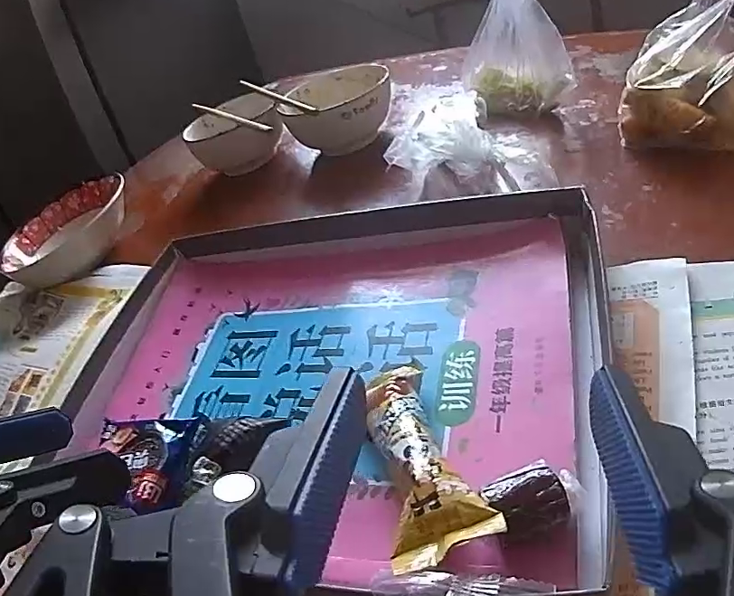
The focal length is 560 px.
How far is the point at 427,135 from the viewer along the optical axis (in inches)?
15.82

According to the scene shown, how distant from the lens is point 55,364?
1.328ft

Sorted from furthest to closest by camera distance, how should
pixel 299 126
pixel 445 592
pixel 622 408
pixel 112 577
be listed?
pixel 299 126 > pixel 445 592 > pixel 622 408 > pixel 112 577

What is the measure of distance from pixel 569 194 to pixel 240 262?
0.23 meters

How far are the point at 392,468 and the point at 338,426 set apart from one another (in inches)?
4.45

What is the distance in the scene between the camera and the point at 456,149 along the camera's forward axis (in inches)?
14.97

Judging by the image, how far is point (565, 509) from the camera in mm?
177

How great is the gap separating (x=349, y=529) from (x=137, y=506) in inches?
4.18

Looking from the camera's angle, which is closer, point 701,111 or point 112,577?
point 112,577

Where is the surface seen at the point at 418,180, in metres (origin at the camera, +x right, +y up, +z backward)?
(0.041, 0.096, -0.447)

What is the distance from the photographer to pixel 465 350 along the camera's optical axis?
0.28 metres

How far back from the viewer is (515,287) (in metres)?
0.29

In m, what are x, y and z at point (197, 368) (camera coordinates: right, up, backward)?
(-0.108, -0.046, -0.340)

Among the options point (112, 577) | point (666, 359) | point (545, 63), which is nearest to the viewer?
point (112, 577)

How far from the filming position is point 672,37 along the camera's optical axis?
1.115ft

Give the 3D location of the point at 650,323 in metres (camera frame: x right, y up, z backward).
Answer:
(0.141, -0.015, -0.254)

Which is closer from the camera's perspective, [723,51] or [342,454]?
[342,454]

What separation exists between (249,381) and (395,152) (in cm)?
27.4

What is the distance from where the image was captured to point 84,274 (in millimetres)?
509

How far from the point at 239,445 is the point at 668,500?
0.20m

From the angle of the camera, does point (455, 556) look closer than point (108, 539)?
No

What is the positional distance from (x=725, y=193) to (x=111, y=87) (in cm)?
103.4

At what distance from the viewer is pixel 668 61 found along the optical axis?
1.117 ft
